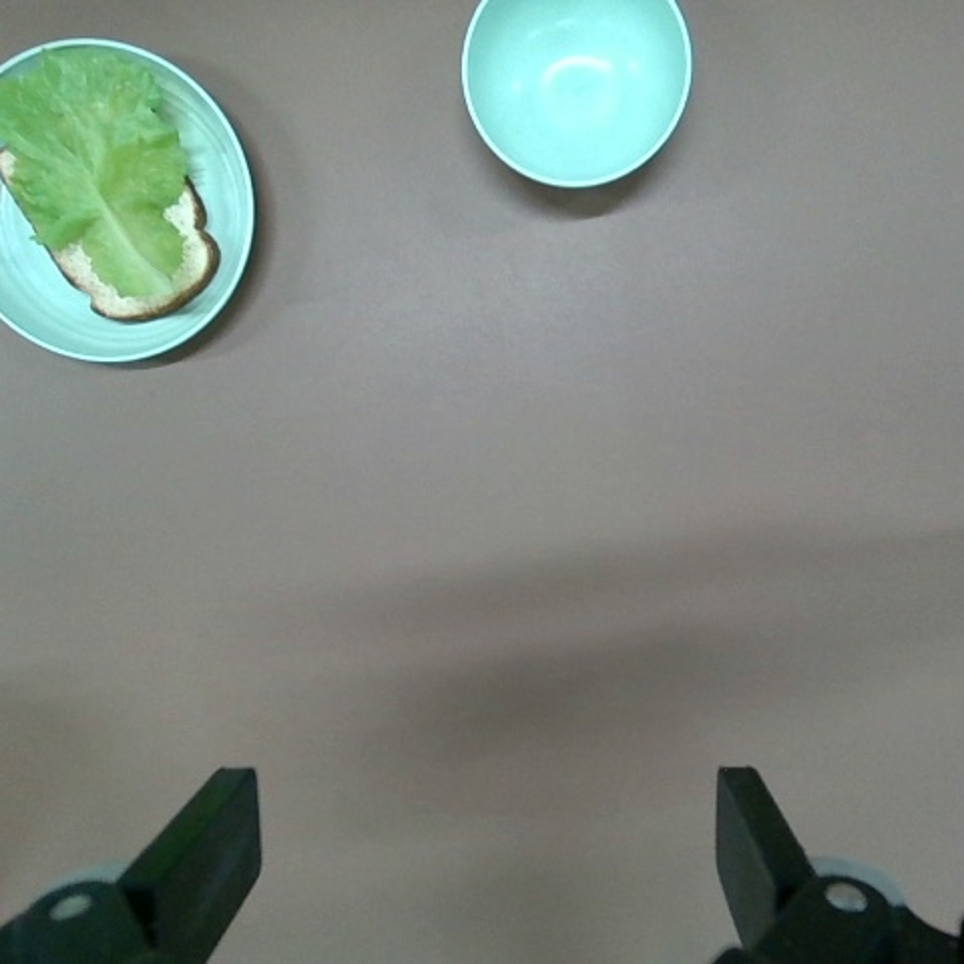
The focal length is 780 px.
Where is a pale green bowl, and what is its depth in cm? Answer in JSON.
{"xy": [575, 85], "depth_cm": 49.2}
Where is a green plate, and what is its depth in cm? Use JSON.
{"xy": [17, 280], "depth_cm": 50.8}
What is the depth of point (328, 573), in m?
0.543
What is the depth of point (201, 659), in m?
0.553
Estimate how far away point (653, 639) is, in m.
0.548
